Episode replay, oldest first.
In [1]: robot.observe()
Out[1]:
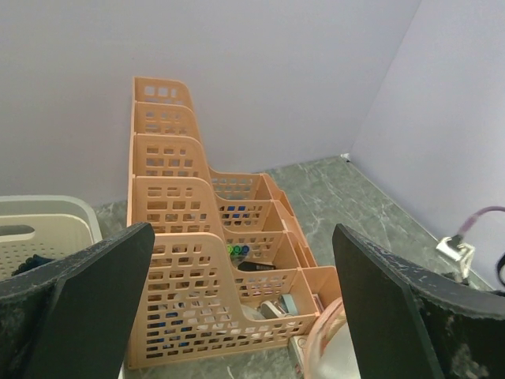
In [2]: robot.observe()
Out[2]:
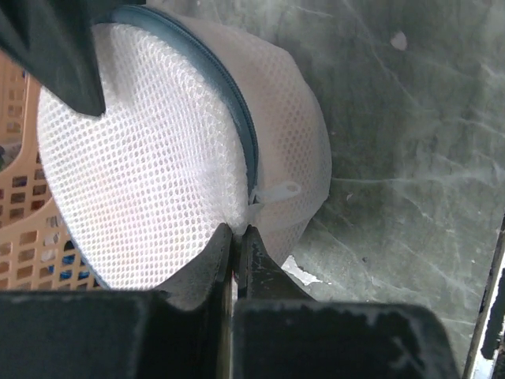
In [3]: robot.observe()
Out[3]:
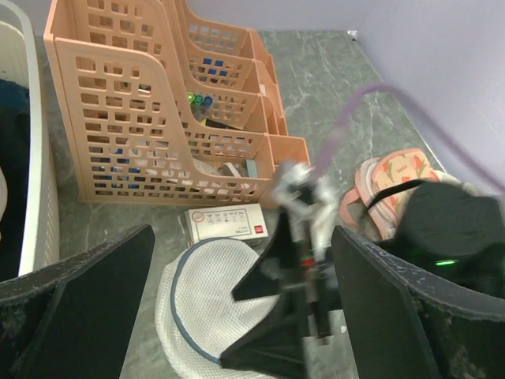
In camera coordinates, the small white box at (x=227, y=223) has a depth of 19.2 in.
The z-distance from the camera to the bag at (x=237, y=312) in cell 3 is 16.7 in.
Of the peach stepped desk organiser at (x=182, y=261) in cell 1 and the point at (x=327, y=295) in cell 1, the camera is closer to the peach stepped desk organiser at (x=182, y=261) in cell 1.
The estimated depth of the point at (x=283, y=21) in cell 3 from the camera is 31.3 in.
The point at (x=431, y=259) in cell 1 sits 30.0 in from the camera.
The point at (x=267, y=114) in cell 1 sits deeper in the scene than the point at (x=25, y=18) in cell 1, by 13.1 in.
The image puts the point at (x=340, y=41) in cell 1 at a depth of 29.4 in.
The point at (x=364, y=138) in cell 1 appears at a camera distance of 39.8 in.
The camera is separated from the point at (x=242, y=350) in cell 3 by 11.1 in.
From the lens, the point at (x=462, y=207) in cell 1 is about 31.7 in away.
